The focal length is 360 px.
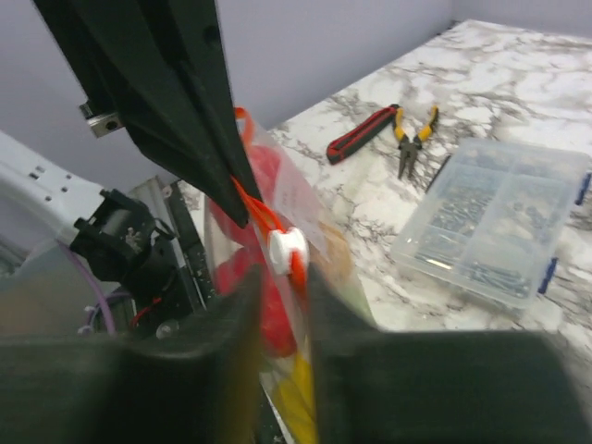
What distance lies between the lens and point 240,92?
2.305 ft

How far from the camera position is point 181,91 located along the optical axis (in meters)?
0.149

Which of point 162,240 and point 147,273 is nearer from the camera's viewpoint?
point 147,273

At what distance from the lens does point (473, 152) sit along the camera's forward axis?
1.440ft

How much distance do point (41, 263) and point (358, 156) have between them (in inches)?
23.08

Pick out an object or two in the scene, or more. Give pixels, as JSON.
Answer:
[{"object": "zip-top bag", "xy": [298, 196]}, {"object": "white slider", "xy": [287, 248]}]

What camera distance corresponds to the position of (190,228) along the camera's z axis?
58.8cm

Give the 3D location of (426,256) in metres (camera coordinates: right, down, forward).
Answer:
(0.139, 0.035, 0.393)

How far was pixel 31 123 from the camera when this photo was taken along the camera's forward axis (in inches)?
22.98

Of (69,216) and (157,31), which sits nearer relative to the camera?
(157,31)

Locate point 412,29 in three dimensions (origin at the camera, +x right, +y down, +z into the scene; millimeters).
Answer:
(251, -430, 795)

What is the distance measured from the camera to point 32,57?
1.765ft

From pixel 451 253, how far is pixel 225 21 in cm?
53.4

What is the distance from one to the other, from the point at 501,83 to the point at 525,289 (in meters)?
0.409

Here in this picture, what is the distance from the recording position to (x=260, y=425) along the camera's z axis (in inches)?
13.48

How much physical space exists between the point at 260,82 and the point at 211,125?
60.1 centimetres

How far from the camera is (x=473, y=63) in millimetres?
650

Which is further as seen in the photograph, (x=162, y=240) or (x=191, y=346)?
(x=162, y=240)
